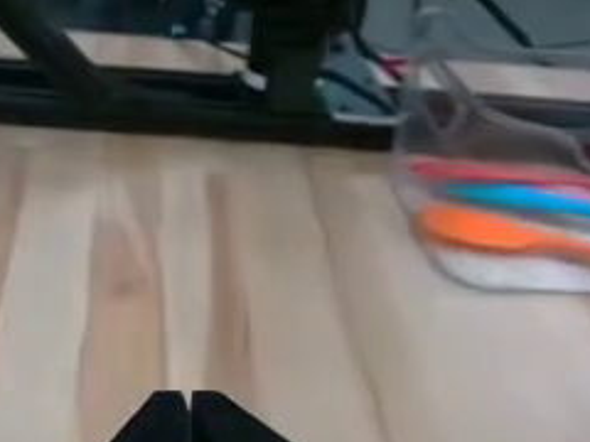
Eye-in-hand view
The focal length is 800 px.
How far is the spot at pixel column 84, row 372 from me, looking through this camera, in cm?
approximately 36.6 cm

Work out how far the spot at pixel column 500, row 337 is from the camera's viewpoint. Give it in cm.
approximately 45.2 cm

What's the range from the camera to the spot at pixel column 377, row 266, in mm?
approximately 487 mm

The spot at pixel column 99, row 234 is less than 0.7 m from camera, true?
yes

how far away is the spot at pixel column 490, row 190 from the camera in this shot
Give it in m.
approximately 0.567 m

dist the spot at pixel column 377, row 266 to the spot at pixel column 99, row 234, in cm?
approximately 16.3 cm

